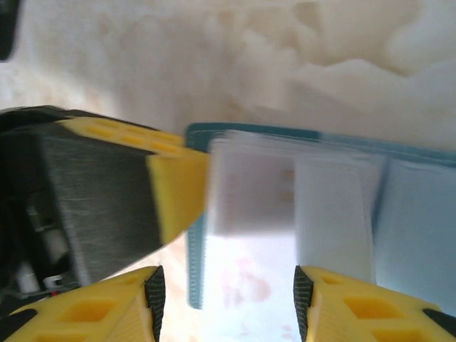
Depth-wise, along the approach, the pale credit card seen at (249,285) lies in front of the fingers by 1.4 cm.
Relative to the jaws, the side-to-side position of the pale credit card seen at (249,285) is 0.8 cm to the right.
